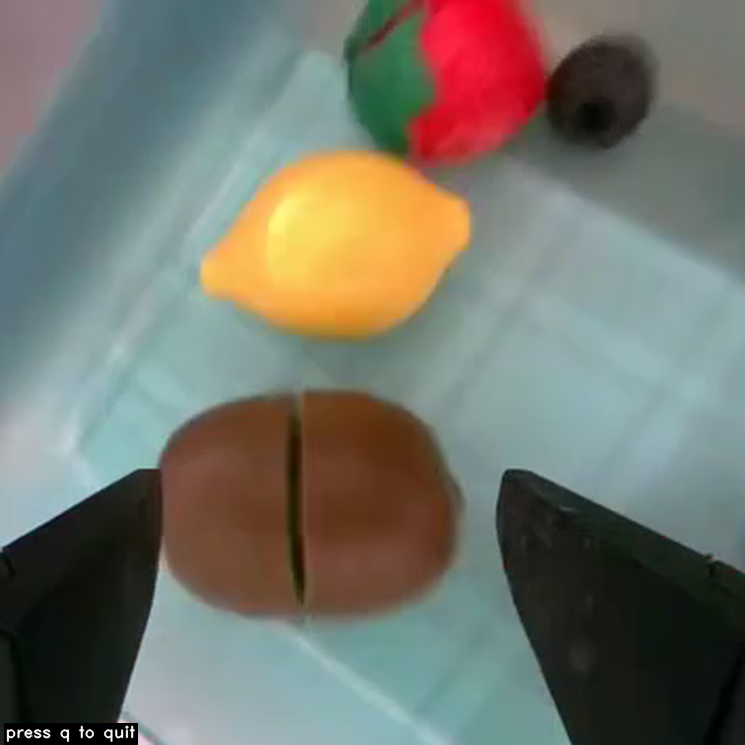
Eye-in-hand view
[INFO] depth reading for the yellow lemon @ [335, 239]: 13.3 cm
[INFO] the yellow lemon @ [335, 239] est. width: 4.1 cm
